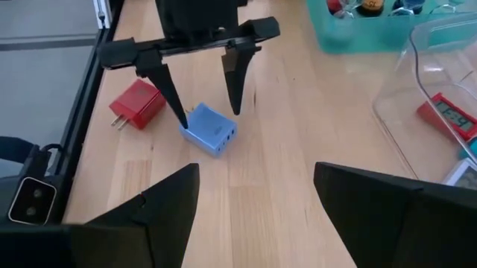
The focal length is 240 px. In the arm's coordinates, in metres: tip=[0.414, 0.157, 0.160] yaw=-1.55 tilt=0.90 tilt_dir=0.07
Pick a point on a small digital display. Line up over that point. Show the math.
Small digital display: pixel (451, 114)
Where the gripper would land: (257, 233)
Gap right in the image ≈ 0.251 m
Gap up in the image ≈ 0.138 m
Image right, in the arm's axes = (cos(yaw), sin(yaw)) = (cos(-1.55), sin(-1.55)) = (0.021, -1.000)
Image up, in the arm's axes = (-sin(yaw), cos(yaw)) = (1.000, 0.021)
Move = gap right × image right + gap up × image up = 0.251 × (0.021, -1.000) + 0.138 × (1.000, 0.021) = (0.143, -0.248) m
Goal = tip + move = (0.414, 0.157) + (0.143, -0.248) = (0.557, -0.091) m
Distance to move = √(0.143² + (-0.248)²) = 0.286 m
Lined up before moving (within 0.02 m)? 0.286 ≥ 0.02, so no
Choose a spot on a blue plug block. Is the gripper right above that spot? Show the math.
Blue plug block: pixel (211, 132)
Where the gripper would land: (257, 233)
Gap right in the image ≈ -0.052 m
Gap up in the image ≈ 0.108 m
Image right, in the arm's axes = (cos(yaw), sin(yaw)) = (cos(-1.55), sin(-1.55)) = (0.021, -1.000)
Image up, in the arm's axes = (-sin(yaw), cos(yaw)) = (1.000, 0.021)
Move = gap right × image right + gap up × image up = -0.052 × (0.021, -1.000) + 0.108 × (1.000, 0.021) = (0.107, 0.054) m
Goal = tip + move = (0.414, 0.157) + (0.107, 0.054) = (0.521, 0.211) m
Distance to move = √(0.107² + 0.054²) = 0.120 m
Lined up (within 0.02 m)? 0.120 ≥ 0.02, so no
